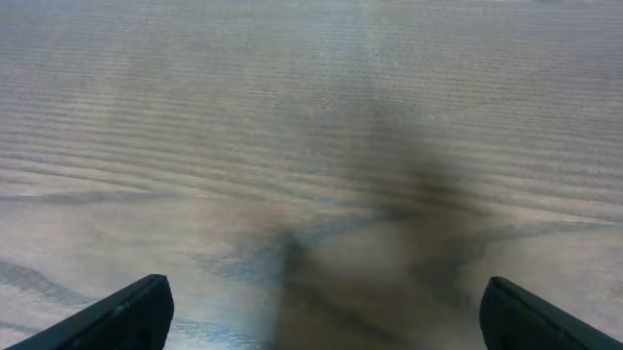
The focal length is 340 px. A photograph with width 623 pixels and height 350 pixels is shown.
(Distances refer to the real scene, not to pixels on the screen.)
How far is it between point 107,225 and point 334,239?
0.14 meters

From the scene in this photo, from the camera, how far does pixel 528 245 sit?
0.580 ft

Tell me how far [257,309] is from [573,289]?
161 millimetres

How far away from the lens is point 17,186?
22.1 cm

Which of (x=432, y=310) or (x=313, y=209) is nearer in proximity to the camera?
(x=432, y=310)

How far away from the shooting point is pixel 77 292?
18.8 centimetres

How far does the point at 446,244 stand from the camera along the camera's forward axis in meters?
0.18

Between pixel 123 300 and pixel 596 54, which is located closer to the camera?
pixel 123 300

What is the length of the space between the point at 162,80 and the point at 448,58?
20.7 cm

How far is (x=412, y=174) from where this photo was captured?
200 millimetres

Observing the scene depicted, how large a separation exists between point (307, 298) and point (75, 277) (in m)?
0.13

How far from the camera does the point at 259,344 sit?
0.553ft

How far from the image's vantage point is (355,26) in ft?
0.84

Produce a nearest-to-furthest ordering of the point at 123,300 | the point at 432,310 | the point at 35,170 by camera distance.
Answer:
the point at 123,300 < the point at 432,310 < the point at 35,170

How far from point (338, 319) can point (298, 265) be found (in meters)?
0.03

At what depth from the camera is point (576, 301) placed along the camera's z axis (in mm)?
163

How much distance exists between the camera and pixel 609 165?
0.19 metres

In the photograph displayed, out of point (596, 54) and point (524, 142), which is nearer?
point (524, 142)

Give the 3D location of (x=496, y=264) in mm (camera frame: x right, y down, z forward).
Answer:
(98, 47, 174)

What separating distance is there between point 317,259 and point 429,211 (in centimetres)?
6.9

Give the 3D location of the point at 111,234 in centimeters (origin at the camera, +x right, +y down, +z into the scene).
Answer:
(-11.7, 3.5, 20.1)

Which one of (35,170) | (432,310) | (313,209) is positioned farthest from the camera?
(35,170)

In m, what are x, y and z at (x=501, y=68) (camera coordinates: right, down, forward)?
(0.132, -0.074, 0.229)
